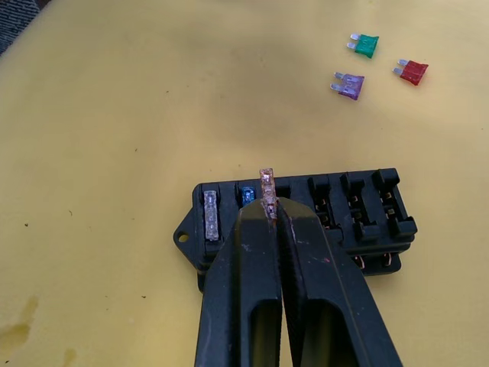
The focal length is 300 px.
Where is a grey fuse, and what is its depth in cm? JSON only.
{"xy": [211, 215], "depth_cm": 12.5}
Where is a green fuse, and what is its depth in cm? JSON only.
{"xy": [367, 45], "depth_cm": 20.3}
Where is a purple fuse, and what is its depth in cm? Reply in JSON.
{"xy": [348, 85], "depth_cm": 18.9}
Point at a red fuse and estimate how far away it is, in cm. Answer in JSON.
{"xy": [412, 70], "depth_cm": 19.7}
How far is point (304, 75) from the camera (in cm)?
19.5
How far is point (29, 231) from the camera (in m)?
0.13
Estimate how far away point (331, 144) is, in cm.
17.4
